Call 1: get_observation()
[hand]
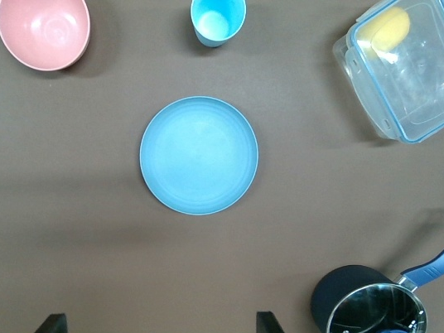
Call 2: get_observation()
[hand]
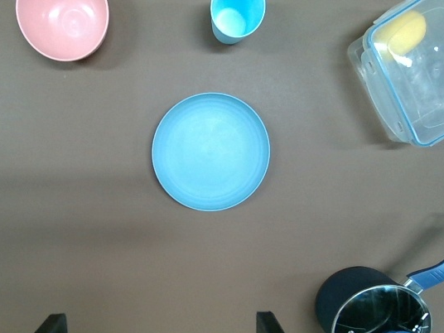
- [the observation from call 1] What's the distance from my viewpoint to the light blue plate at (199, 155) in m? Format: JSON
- {"estimate_m": 0.556}
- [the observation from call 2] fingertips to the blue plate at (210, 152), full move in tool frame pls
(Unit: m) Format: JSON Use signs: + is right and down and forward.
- {"right_m": 0.061, "down_m": -0.097, "forward_m": 0.408}
